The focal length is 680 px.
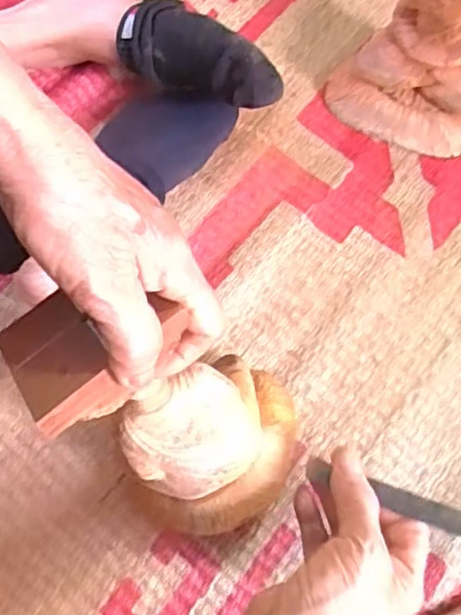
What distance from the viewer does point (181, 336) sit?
1.017 feet

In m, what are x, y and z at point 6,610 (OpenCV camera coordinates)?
(-0.139, 0.187, 0.430)

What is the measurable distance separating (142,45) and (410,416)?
32.2 cm

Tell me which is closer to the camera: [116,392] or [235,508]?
[116,392]

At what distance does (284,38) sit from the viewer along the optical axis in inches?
22.36

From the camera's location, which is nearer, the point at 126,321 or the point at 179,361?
the point at 126,321

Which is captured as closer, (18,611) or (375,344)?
(18,611)

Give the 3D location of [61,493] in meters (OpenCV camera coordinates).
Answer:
(-0.112, 0.122, 0.455)

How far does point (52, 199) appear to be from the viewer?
246mm

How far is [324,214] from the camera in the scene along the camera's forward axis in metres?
0.526

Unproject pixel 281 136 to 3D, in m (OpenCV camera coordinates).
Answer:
(0.040, -0.137, 0.544)

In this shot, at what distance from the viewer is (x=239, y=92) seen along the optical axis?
1.501 feet

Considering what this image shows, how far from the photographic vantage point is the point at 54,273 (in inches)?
10.15

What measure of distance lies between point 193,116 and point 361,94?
135 mm

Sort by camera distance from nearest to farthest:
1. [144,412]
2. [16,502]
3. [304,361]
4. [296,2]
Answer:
1. [144,412]
2. [16,502]
3. [304,361]
4. [296,2]

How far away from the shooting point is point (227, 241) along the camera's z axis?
20.34 inches

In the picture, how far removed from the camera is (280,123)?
1.790 ft

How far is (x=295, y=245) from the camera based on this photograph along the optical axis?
514mm

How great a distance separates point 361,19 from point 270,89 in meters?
0.185

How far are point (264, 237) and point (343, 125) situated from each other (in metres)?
0.120

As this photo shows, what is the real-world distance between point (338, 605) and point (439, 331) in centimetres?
23.0

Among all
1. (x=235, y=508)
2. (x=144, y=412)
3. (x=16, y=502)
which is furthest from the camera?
(x=16, y=502)

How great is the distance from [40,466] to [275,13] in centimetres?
41.2
